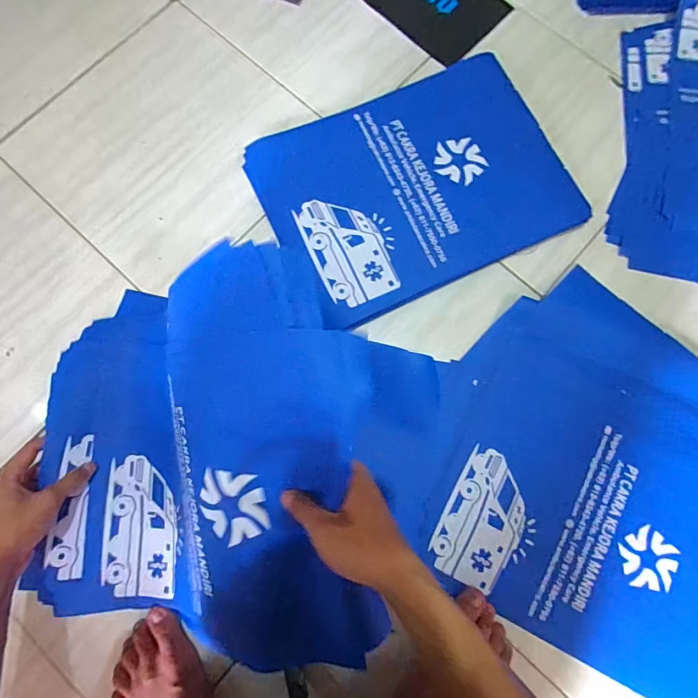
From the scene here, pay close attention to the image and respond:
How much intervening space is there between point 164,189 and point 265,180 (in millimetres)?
167

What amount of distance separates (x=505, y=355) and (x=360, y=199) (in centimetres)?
31.2

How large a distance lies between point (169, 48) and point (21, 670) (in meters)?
0.938

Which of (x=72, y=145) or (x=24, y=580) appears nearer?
(x=24, y=580)

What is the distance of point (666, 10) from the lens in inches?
25.89

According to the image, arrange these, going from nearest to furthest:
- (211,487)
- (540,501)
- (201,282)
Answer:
(211,487), (201,282), (540,501)

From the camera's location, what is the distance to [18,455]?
0.485m

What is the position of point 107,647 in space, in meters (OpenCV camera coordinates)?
(-0.309, 0.382, 0.503)

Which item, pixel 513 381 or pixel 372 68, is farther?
pixel 372 68

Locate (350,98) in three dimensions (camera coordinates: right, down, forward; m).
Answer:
(0.003, -0.419, 0.656)

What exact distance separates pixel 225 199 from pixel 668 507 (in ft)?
2.542

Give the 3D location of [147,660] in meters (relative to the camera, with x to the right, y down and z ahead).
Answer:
(-0.243, 0.376, 0.474)

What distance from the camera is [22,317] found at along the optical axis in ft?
1.895

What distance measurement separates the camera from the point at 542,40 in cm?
67.8

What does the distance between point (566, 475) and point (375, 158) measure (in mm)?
528

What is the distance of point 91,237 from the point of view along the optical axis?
605mm

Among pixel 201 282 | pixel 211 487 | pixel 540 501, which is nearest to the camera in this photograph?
pixel 211 487

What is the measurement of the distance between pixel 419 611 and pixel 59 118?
857 mm

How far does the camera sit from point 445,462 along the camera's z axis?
0.542 meters

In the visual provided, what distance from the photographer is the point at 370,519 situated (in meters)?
0.319

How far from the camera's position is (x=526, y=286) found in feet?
1.920

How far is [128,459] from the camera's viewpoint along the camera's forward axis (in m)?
0.528

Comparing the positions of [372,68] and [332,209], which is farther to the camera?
[372,68]
